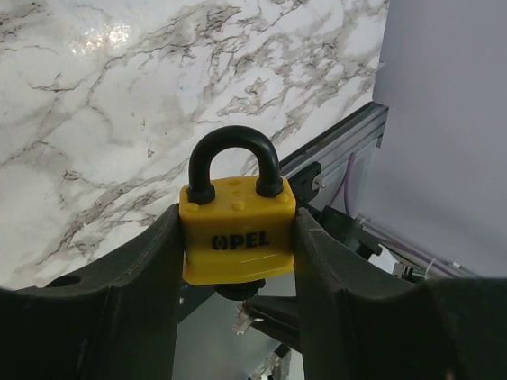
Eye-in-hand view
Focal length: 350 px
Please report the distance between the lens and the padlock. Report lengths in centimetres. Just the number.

12.8

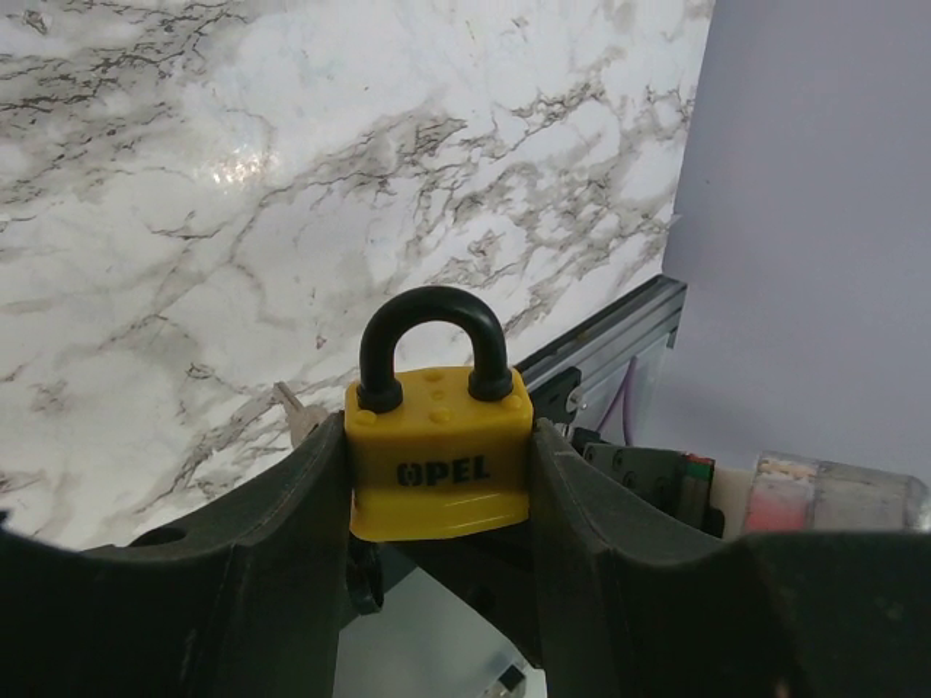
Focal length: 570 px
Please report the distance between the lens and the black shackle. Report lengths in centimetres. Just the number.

12.1

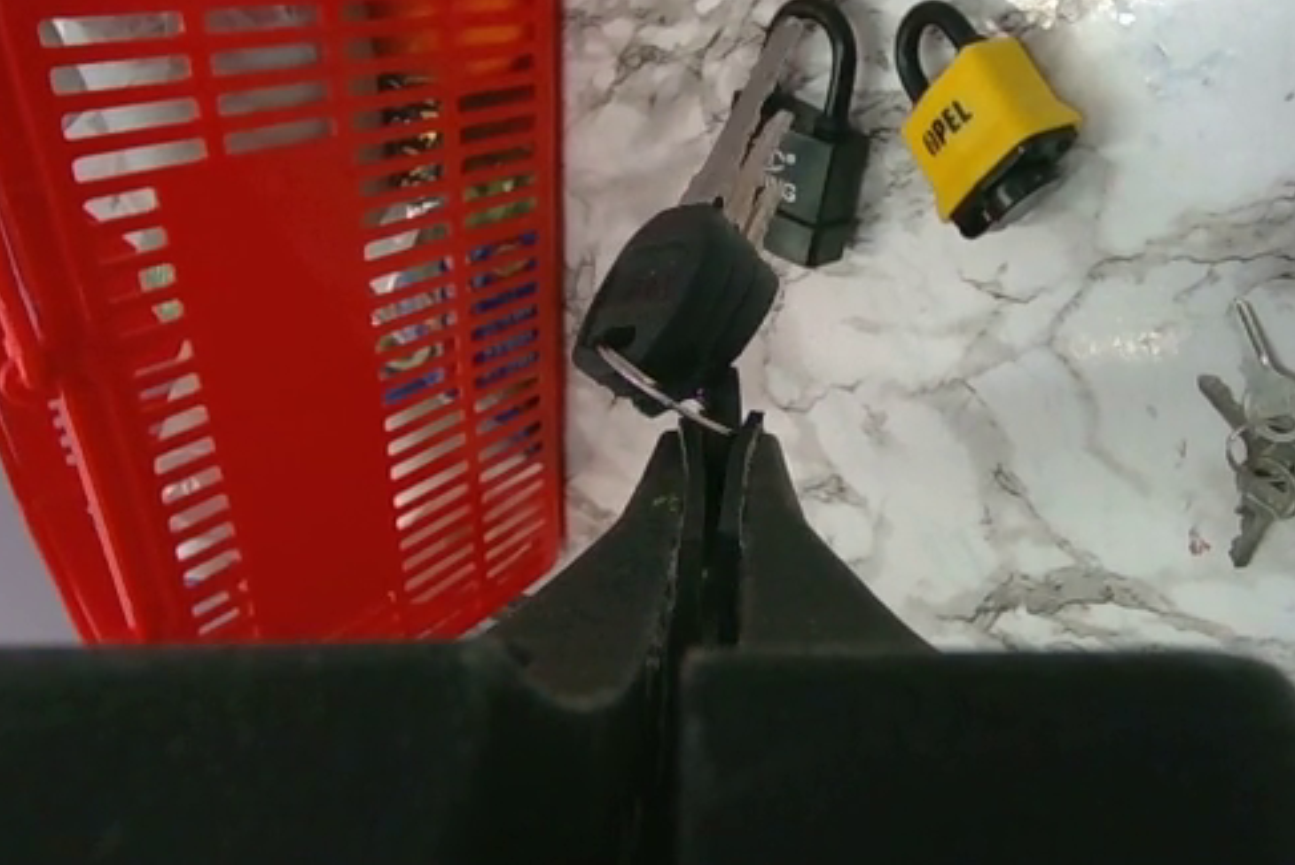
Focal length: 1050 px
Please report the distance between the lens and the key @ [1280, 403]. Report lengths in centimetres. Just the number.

28.3

